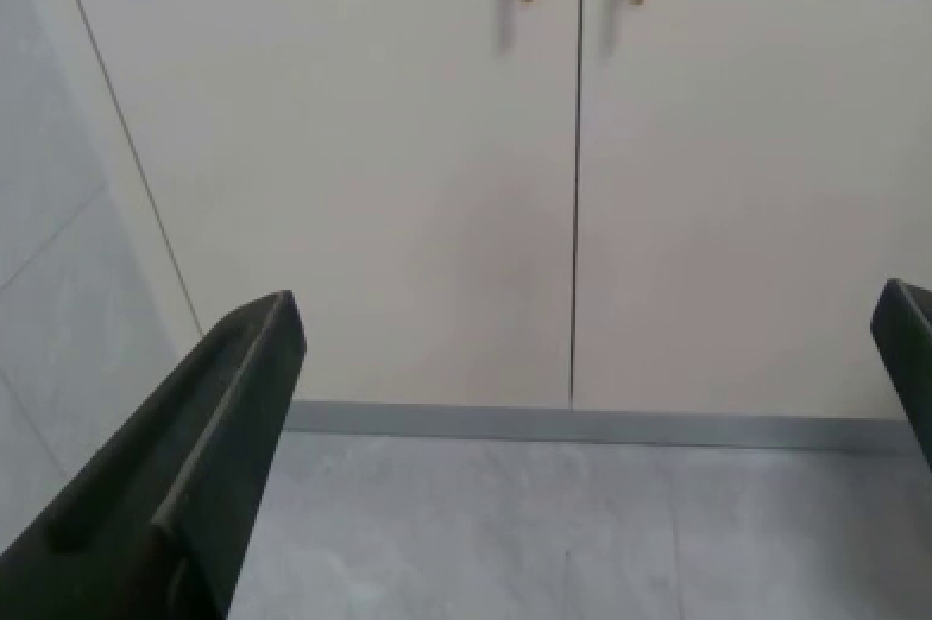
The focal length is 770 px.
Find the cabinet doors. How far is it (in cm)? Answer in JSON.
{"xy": [559, 127], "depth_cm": 64.3}
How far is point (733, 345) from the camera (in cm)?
80.4
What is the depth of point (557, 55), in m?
0.601
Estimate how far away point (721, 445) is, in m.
0.975
